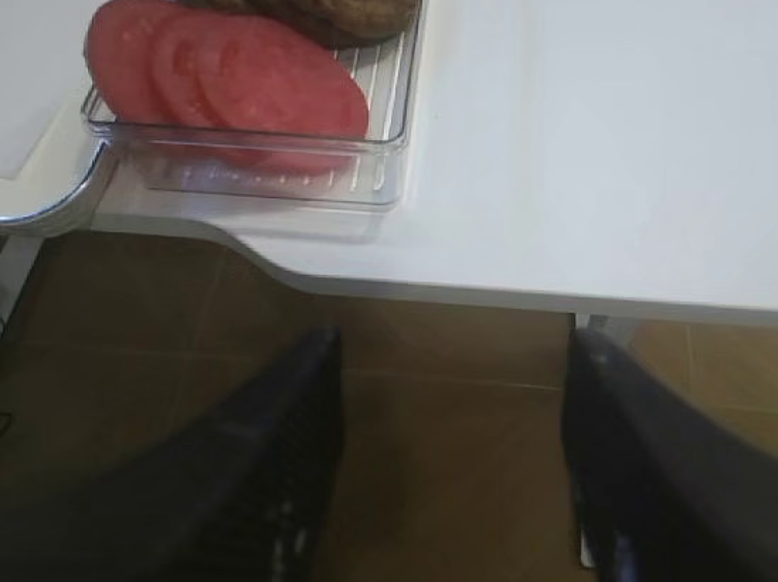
For the jaws to point directly at the red slice seen at <123, 24>, the camera frame direction is up.
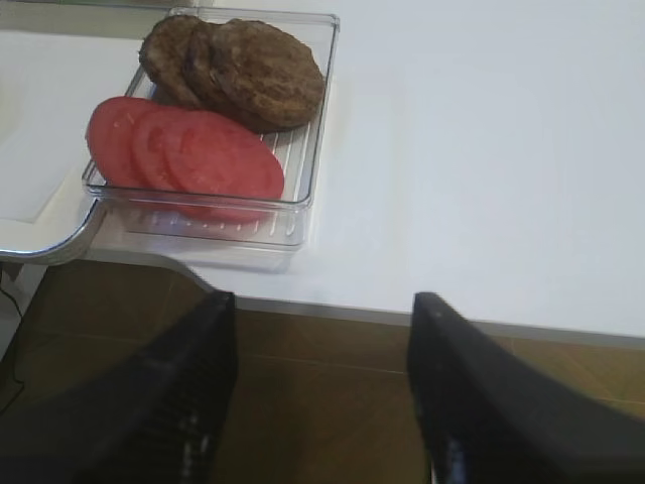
For the jaws to point directly at the patty seen at <265, 70>, the camera frame direction is up.
